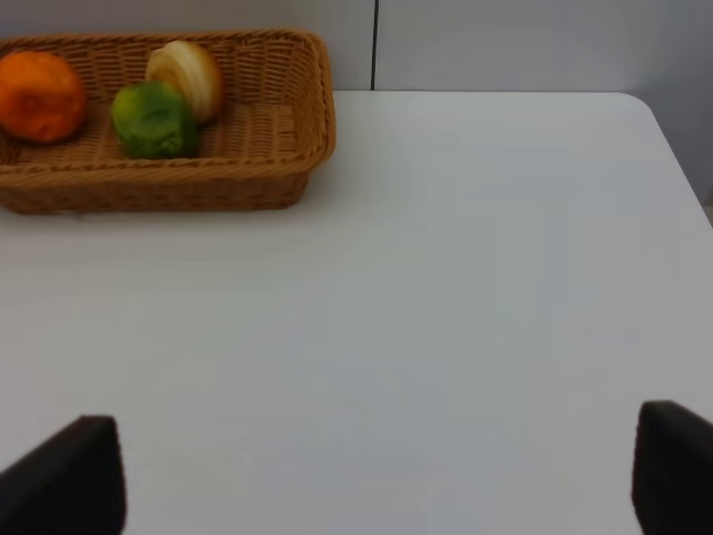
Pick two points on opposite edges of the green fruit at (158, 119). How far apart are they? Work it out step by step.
True span ~ 6.1 cm
Opposite edges: (114, 123), (193, 117)
Span in the image = sqrt((193 - 114)**2 + (123 - 117)**2) = 79 px
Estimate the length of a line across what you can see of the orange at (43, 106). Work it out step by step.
True span ~ 7.1 cm
Opposite edges: (43, 52), (43, 142)
Span in the image = 142 - 52 = 90 px
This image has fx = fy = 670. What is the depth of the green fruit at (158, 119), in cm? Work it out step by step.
Depth = focal length * true span / span in the image = 670 * 6.1 / 79 = 51.7 cm
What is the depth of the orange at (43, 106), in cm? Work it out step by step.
Depth = focal length * true span / span in the image = 670 * 7.1 / 90 = 52.9 cm
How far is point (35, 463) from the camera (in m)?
0.10
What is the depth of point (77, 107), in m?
0.56
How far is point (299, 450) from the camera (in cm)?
40.8
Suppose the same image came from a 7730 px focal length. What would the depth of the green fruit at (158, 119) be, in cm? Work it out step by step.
Depth = focal length * true span / span in the image = 7730 * 6.1 / 79 = 596.9 cm
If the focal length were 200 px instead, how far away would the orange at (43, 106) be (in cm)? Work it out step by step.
Depth = focal length * true span / span in the image = 200 * 7.1 / 90 = 15.8 cm
